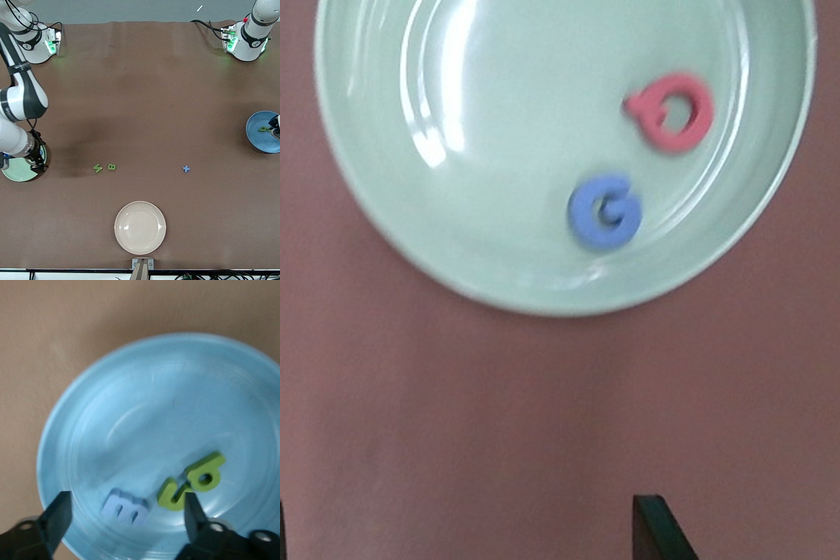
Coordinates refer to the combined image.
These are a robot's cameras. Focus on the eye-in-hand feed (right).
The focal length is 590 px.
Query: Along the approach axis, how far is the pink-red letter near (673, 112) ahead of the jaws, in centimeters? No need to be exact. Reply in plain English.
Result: The forward offset of the pink-red letter near (673, 112) from the gripper's fingertips along the gripper's axis is 11 cm.
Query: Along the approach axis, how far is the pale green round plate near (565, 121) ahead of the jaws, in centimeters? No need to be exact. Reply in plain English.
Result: The forward offset of the pale green round plate near (565, 121) from the gripper's fingertips along the gripper's axis is 11 cm.
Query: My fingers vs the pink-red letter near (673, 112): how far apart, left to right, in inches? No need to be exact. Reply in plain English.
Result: To line the gripper up with the pink-red letter near (673, 112), it needs to move 3 in right.
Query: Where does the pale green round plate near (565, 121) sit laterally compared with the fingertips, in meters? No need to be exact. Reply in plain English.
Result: The lateral offset of the pale green round plate near (565, 121) from the gripper fingertips is 0.04 m right.
